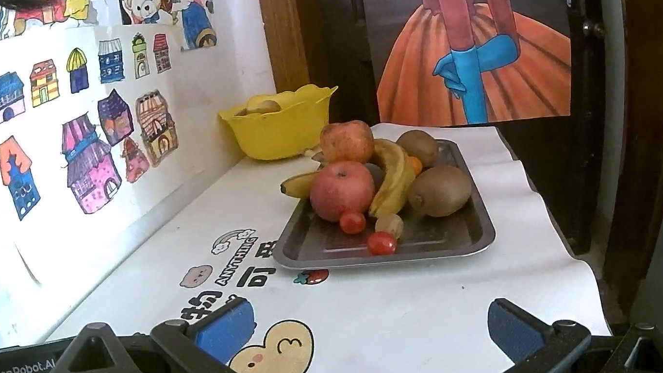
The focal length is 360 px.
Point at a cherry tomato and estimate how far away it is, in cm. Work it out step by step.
Pixel: (381, 244)
Edges: (367, 243), (396, 243)
Span in pixels = 396 − 367 = 29 px
Real span ≈ 2.6 cm
Depth = focal length × real span ÷ span in pixels = 360 × 2.6 ÷ 29 = 32.3 cm
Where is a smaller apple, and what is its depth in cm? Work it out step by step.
Pixel: (343, 141)
Edges: (320, 141), (373, 141)
Span in pixels = 373 − 320 = 53 px
Real span ≈ 6.3 cm
Depth = focal length × real span ÷ span in pixels = 360 × 6.3 ÷ 53 = 42.8 cm
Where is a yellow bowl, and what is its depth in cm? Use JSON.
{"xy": [278, 134], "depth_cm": 57.8}
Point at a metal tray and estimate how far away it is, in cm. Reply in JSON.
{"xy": [311, 242], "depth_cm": 37.0}
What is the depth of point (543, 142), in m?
1.031
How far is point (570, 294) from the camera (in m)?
0.240
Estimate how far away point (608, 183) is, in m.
1.040
